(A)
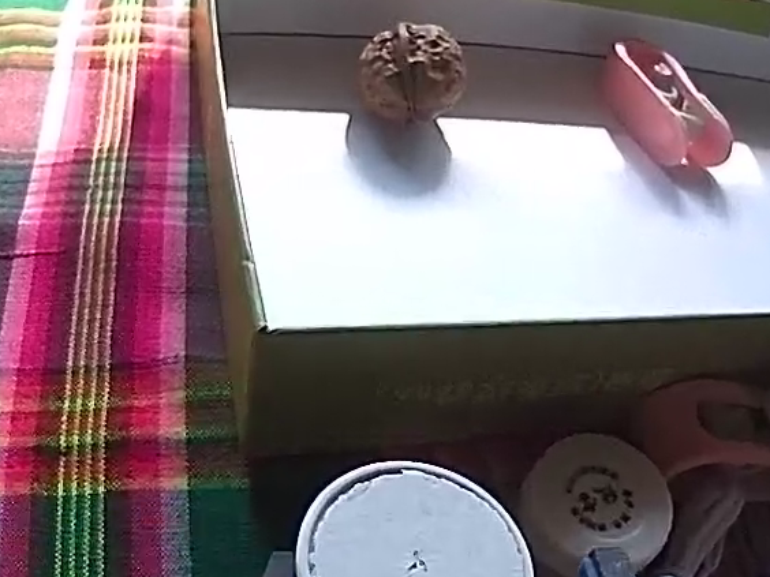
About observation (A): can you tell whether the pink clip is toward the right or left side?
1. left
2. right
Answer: 2
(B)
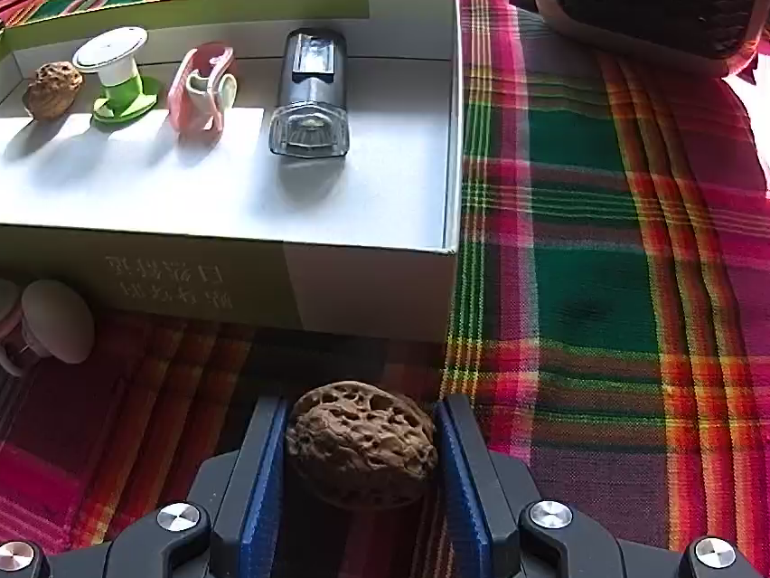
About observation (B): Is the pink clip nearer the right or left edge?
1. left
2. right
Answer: 1
